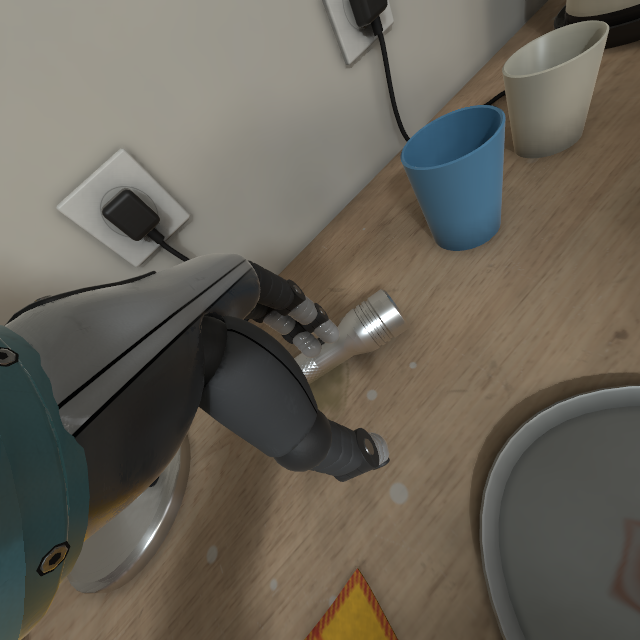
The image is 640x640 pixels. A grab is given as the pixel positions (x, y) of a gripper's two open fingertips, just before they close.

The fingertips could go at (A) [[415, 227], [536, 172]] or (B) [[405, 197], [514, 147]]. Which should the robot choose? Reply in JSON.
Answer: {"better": "B", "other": "slips"}

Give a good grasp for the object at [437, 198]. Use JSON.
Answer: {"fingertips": [[403, 188], [513, 147]]}

